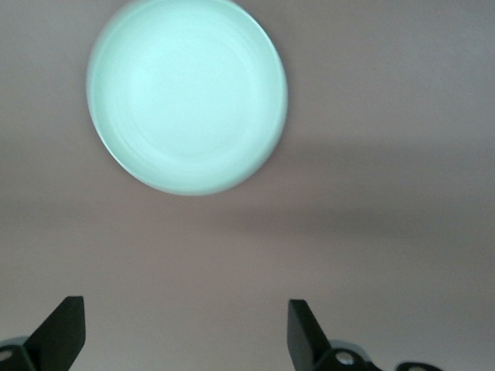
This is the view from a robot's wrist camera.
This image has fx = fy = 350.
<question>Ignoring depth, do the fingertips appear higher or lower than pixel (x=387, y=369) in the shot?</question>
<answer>higher</answer>
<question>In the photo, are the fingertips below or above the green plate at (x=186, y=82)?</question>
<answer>below</answer>
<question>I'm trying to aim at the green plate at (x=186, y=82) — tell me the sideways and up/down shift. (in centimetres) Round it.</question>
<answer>left by 2 / up by 15</answer>
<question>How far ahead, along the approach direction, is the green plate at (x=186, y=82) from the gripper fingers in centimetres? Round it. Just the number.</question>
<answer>27</answer>
